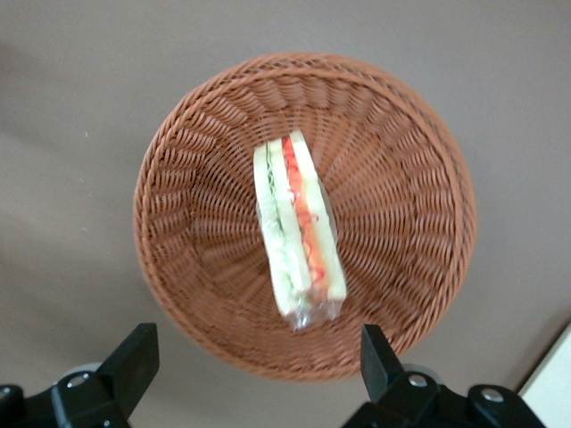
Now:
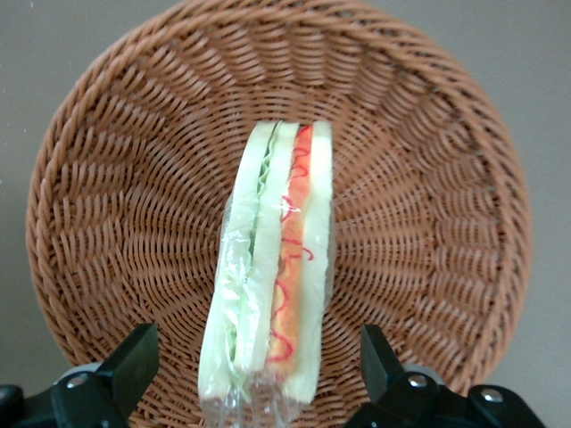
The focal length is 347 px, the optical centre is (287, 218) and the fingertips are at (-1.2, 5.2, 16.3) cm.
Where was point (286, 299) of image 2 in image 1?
[311, 247]
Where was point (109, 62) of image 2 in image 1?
[181, 111]
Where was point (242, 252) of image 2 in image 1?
[276, 231]
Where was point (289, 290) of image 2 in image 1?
[311, 242]
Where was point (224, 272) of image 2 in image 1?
[270, 245]
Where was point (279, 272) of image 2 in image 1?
[302, 234]
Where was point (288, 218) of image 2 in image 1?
[296, 201]
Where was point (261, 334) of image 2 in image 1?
[304, 270]
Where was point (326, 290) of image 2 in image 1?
[333, 234]
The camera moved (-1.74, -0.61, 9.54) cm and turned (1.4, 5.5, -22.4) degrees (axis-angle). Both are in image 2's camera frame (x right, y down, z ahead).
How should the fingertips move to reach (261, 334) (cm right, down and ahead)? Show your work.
Same point in image 1: (304, 270)
Lens distortion: small
Corrected for the turn = (304, 270) rotated by (-1.4, -5.5, 22.4) degrees = (249, 275)
Disparity in y = 275 - 334 = -59 px
Pixels from centre = 275 - 218 = 57 px
Depth = (focal length * move down - pixels from centre * move ahead) / disparity = (347 * (-0.61) - 57 * 9.54) / (-59) = (-211.67 - 543.78) / (-59) = -755.45 / (-59) = 12.8 cm
Right of the camera = (x - centre x) * depth / focal length = (261 - 287) * 12.8 / 347 = -1.0 cm
Down from the camera = (y - centre y) * depth / focal length = (334 - 218) * 12.8 / 347 = 4.3 cm
From the fingertips = (right, down, depth) - fingertips = (-1.0, 4.3, 12.8) - (-1.2, 5.2, 16.3) = (0.2, -0.9, -3.5) cm
Is that point where the fingertips would close? maybe
